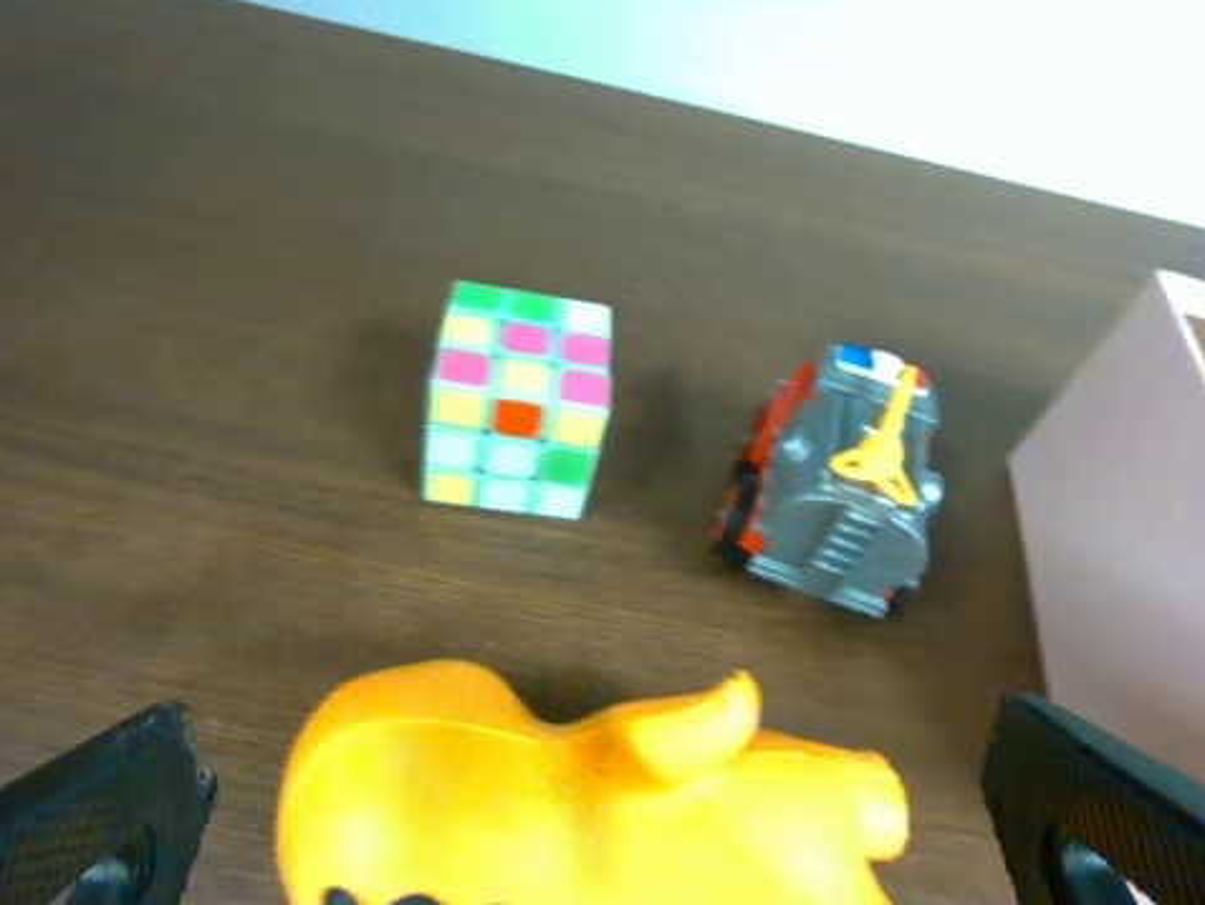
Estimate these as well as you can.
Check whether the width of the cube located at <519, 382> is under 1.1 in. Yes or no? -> No.
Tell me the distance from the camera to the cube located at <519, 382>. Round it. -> 10 in.
